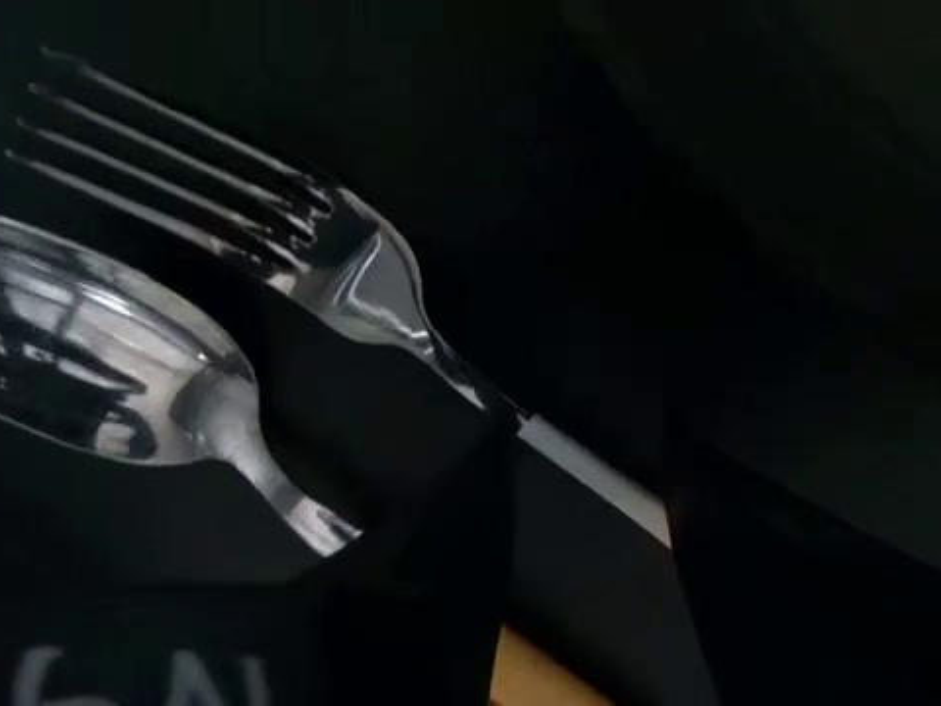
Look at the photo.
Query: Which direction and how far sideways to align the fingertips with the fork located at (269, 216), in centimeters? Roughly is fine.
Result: Estimate: 5 centimeters to the left.
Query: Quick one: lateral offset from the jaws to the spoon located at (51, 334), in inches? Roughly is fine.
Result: 3 inches to the left, roughly.
